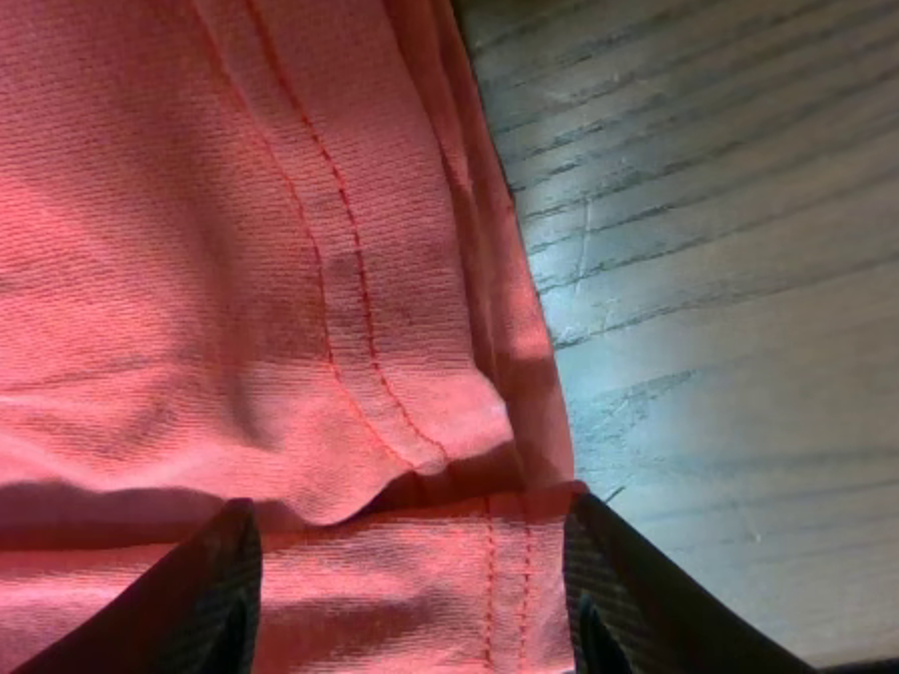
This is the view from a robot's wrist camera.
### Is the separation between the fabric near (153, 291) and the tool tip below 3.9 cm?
no

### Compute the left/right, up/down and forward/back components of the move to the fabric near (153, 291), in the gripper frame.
left 3.4 cm, up 3.7 cm, forward 1.0 cm

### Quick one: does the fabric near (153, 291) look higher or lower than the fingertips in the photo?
higher

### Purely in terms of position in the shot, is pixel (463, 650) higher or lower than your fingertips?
lower

